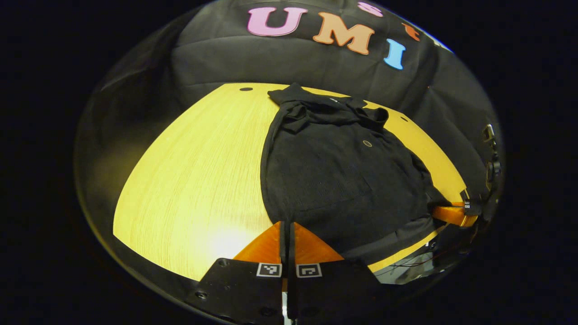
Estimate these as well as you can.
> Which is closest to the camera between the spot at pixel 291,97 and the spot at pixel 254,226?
the spot at pixel 254,226
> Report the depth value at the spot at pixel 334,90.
67.7cm
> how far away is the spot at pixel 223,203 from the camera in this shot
13.9cm
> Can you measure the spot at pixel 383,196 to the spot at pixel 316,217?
10.3cm
